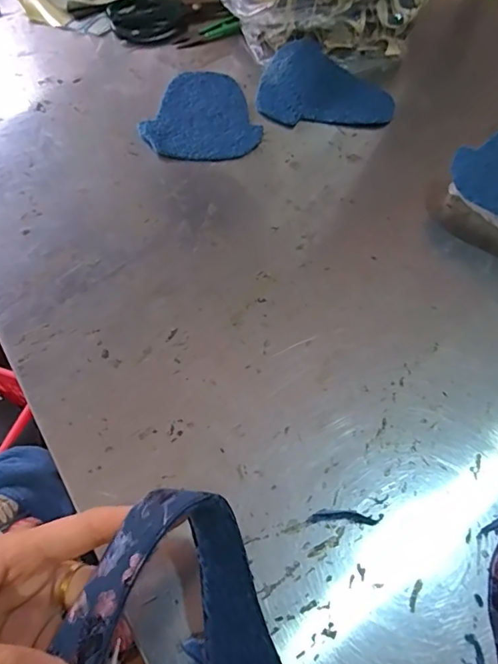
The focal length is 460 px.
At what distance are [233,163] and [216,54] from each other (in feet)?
0.728

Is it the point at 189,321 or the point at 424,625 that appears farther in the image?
the point at 189,321

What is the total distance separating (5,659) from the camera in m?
0.168

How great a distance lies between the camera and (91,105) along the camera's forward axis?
1.769 feet

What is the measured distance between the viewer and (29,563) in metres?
0.203

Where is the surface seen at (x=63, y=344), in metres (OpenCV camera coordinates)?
(-0.143, 0.010, 0.357)

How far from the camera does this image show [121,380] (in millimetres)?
340

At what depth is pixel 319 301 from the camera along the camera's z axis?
0.381 m

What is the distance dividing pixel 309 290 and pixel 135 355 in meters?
0.151

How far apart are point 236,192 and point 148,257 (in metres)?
0.110

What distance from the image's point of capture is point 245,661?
231mm

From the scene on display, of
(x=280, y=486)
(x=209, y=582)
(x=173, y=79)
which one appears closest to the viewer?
(x=209, y=582)

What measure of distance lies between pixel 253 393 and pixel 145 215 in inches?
8.16

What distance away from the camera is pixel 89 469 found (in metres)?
0.305

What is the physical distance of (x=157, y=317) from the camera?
1.218 ft

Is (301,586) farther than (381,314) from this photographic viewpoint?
No

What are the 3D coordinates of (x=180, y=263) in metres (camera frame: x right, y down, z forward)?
(-0.060, -0.060, 0.404)

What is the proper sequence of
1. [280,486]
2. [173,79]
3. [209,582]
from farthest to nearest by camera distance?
[173,79] → [280,486] → [209,582]

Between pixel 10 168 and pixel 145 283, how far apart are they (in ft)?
0.701

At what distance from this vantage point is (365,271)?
15.79 inches

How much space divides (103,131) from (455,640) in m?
0.539

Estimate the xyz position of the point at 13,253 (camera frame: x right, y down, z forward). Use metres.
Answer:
(-0.207, -0.069, 0.408)
